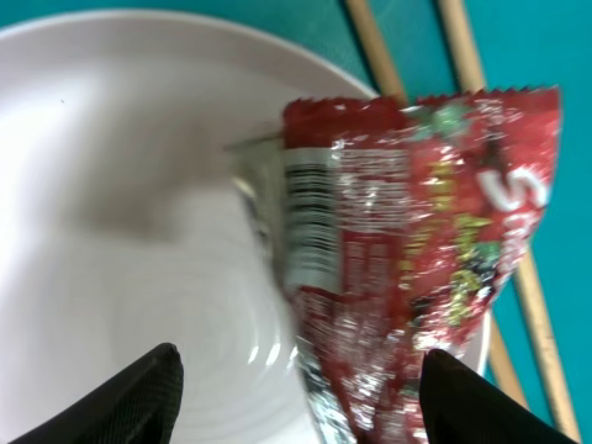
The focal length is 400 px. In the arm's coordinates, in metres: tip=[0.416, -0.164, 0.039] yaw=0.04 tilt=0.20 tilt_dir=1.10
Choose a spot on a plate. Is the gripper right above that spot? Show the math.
Plate: at (84, 254)
Going straight down, the gripper lands at: (289, 294)
Error right in the picture: about -0.063 m
Error up in the picture: about 0.016 m
Picture right, in the arm's axes = (cos(yaw), sin(yaw)) = (cos(0.04), sin(0.04)) = (0.999, 0.040)
Picture up, in the arm's axes = (-sin(yaw), cos(yaw)) = (-0.040, 0.999)
Move = error right * picture right + error up * picture up = -0.063 * (0.999, 0.040) + 0.016 * (-0.040, 0.999) = (-0.064, 0.013) m
Goal = tip + move = (0.416, -0.164) + (-0.064, 0.013) = (0.352, -0.151) m
Distance to move = sqrt((-0.064)^2 + 0.013^2) = 0.065 m
Lined up (within 0.02 m)? 0.065 >= 0.02, so no
